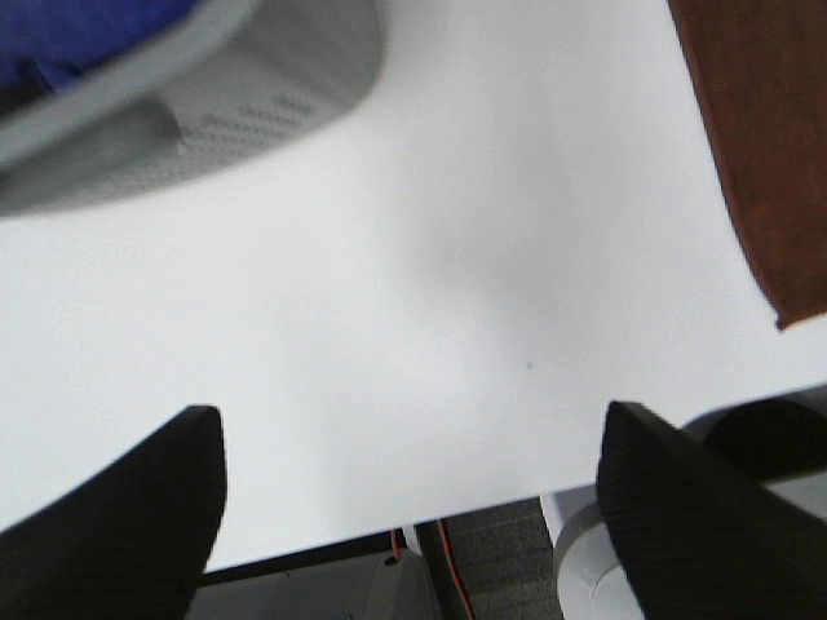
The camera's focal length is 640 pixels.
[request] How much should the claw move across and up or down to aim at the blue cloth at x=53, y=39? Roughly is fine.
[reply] left: 6 in, up: 3 in
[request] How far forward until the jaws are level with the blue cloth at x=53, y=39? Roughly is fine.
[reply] roughly 7 in
